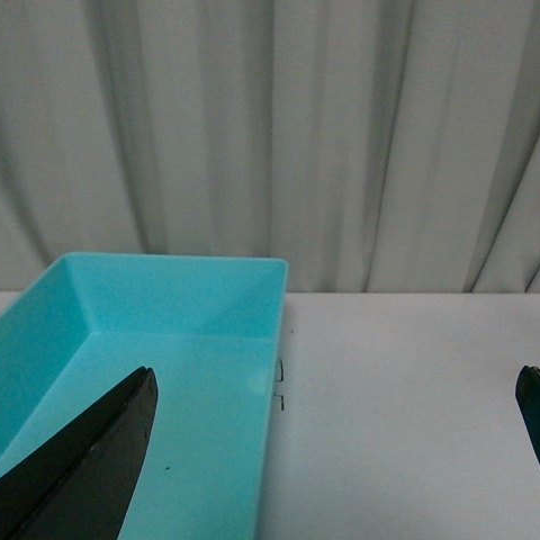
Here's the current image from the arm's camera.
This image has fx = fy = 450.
Prompt: In this image, is the teal box at (277, 326) less than 20 cm from the tips of the fingers?
Response: Nope.

